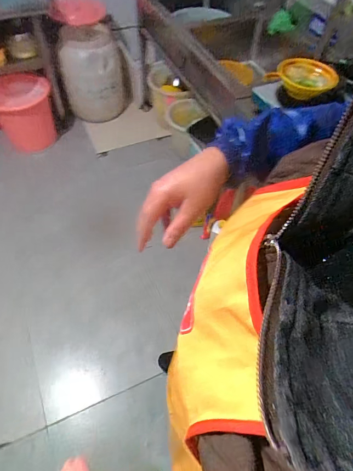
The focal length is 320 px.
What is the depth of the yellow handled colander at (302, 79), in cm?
103.0
